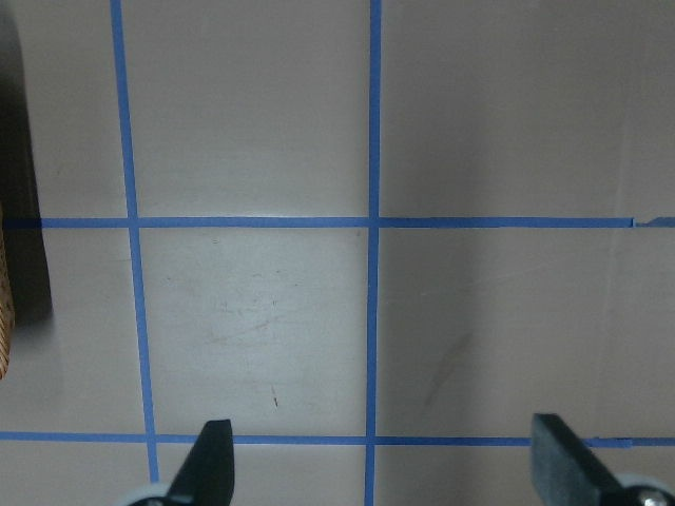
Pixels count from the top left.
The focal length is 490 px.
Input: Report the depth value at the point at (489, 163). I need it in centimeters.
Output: ~46.7 cm
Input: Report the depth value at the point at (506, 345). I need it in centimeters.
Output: ~50.3 cm
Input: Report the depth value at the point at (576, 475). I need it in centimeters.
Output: ~11.7 cm
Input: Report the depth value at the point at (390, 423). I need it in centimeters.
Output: ~52.3 cm
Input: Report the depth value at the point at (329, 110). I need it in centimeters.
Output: ~46.0 cm
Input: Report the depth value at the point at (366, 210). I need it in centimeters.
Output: ~47.8 cm
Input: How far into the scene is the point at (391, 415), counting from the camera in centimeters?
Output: ~52.1 cm
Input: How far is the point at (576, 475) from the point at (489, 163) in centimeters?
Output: ~38.5 cm
